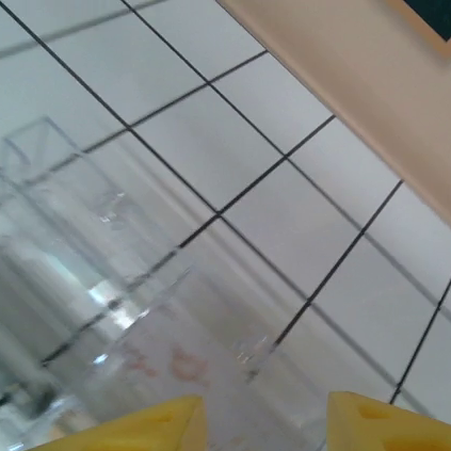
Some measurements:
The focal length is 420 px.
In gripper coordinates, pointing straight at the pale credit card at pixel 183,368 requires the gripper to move down.
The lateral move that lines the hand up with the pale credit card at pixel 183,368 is 4 centimetres to the left.
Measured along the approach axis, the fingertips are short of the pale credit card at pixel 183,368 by 8 centimetres.
